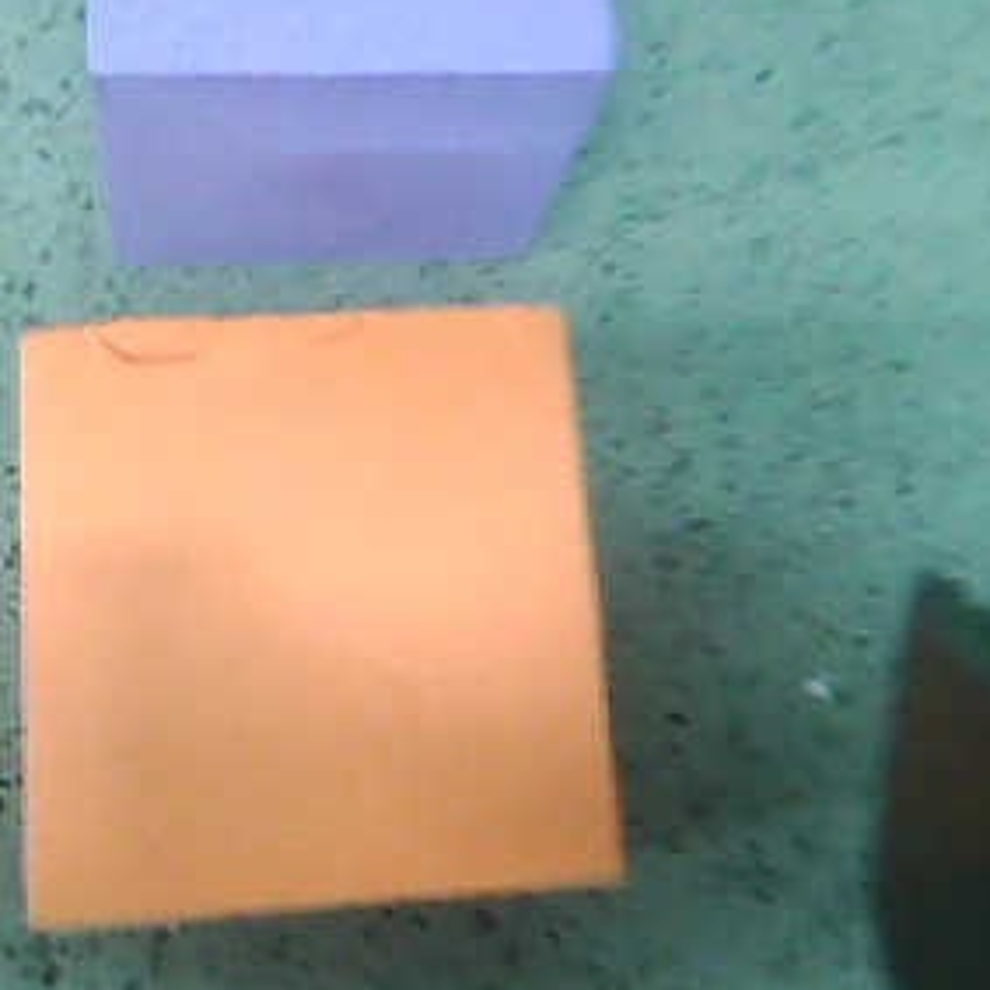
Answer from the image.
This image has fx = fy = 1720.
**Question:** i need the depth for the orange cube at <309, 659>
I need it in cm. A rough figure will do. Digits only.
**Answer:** 17

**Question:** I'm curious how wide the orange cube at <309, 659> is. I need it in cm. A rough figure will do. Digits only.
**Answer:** 6

